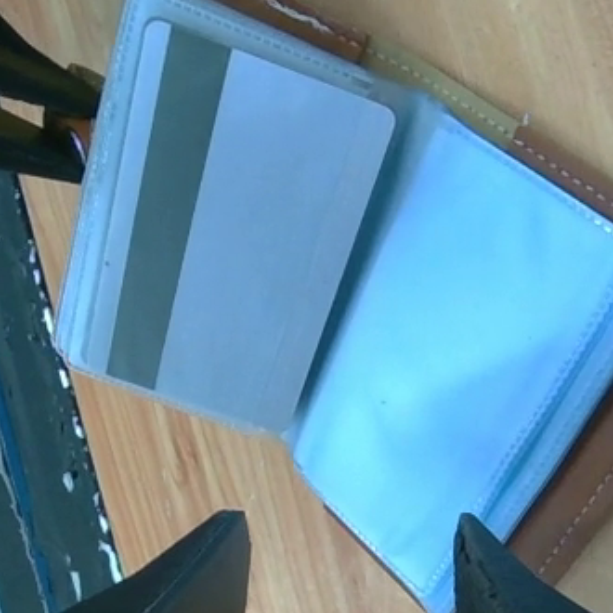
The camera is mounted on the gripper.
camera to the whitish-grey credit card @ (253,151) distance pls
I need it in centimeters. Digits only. 17.0
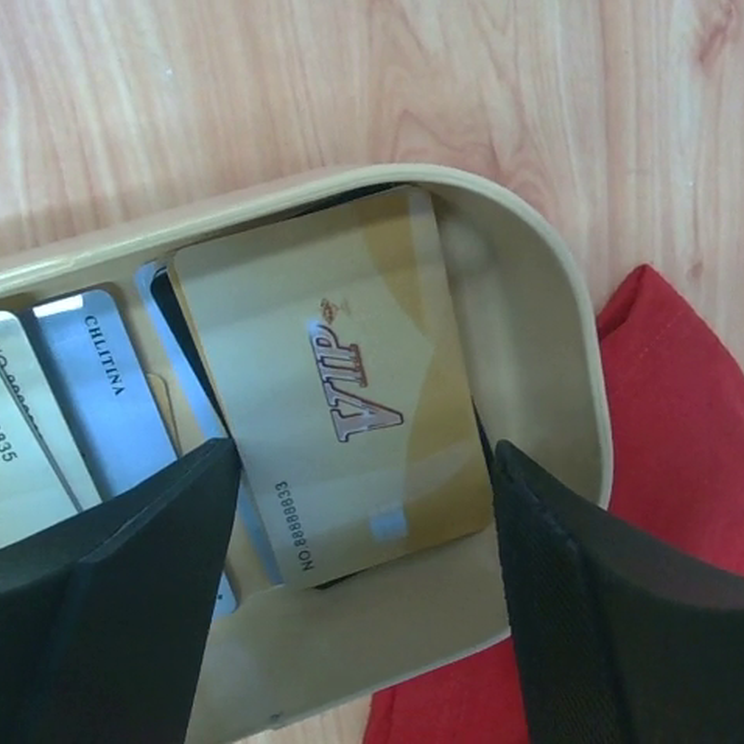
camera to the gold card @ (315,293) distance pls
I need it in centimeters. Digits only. 13.5
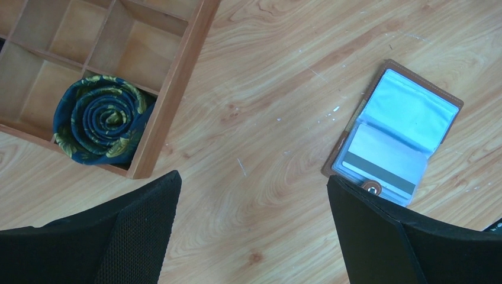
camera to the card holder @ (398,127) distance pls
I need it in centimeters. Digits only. 29.1
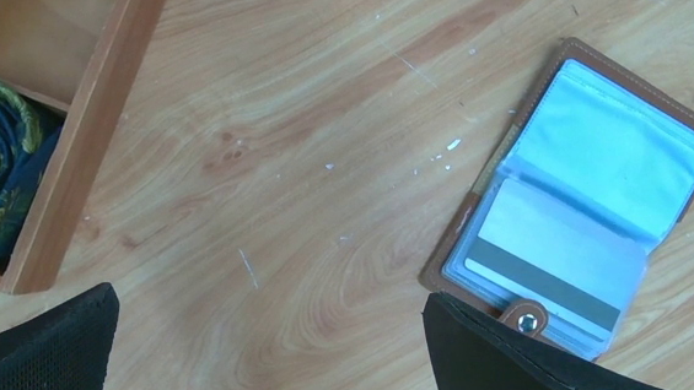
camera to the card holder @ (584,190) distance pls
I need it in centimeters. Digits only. 28.0
